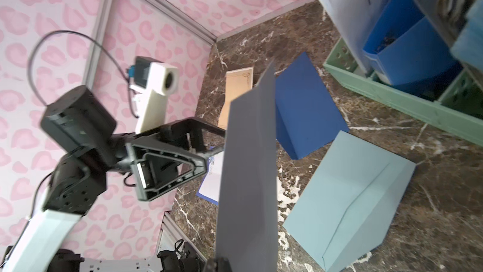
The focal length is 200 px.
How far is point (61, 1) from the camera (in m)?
0.585
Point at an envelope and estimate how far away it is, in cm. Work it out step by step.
Location: (339, 219)
Endpoints: (315, 260), (383, 149)
Size in pixels = √((383 − 315)² + (260 − 149)²) = 130 px
Actual size ≈ 22.0 cm
Depth = focal length × actual size ÷ size in pixels = 200 × 22.0 ÷ 130 = 33.8 cm
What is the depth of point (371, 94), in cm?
33.6
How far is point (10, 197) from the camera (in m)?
0.606
